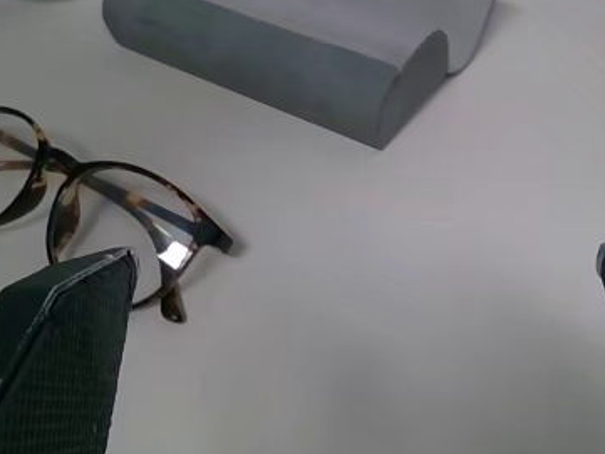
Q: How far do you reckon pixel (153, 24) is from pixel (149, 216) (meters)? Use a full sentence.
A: Measured in 3D, the distance from pixel (153, 24) to pixel (149, 216) is 0.118 m.
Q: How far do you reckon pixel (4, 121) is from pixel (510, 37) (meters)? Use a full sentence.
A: Measured in 3D, the distance from pixel (4, 121) to pixel (510, 37) is 0.228 m.
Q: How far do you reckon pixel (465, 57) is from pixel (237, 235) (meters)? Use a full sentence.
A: Measured in 3D, the distance from pixel (465, 57) to pixel (237, 235) is 0.140 m.
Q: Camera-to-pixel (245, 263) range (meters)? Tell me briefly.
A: The camera's distance to pixel (245, 263) comes out to 0.219 m.
